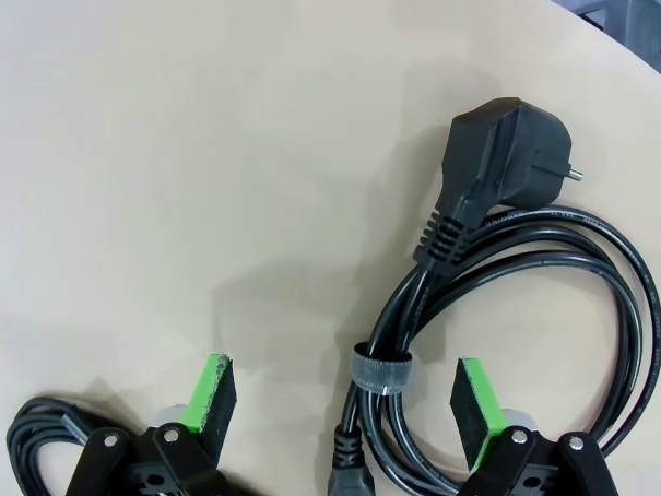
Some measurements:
In this image, the depth of the surface at (464, 27) is roughly 13.5 cm.
A straight line from the surface at (85, 335) to the grey strap @ (379, 372) would be 13.3 cm long.
The camera is separated from the grey strap @ (379, 372) by 13.7 cm.
The surface at (636, 296) has a depth from the camera of 15.4 cm.
In this image, the depth of the surface at (85, 335) is roughly 15.6 cm.
Measured from the camera, the farther of the surface at (433, 223) and the surface at (408, 479) is the surface at (408, 479).
